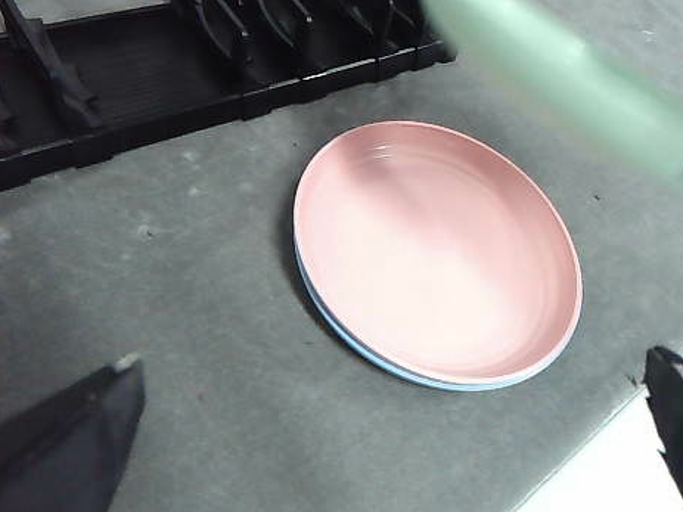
Question: Is it left or right that the black plate rack @ column 25, row 102 needs to move in order to be horizontally centred in the image?
Answer: Right.

Question: So, are my fingers currently left of the pink plate @ column 438, row 254?
Answer: Yes.

Question: Does a forward move of 500 millimeters take the gripper's fingertips past the black plate rack @ column 25, row 102?
Answer: Yes.

Question: For reaching the pink plate @ column 438, row 254, does the black plate rack @ column 25, row 102 go up or down in the picture?
Answer: Down.

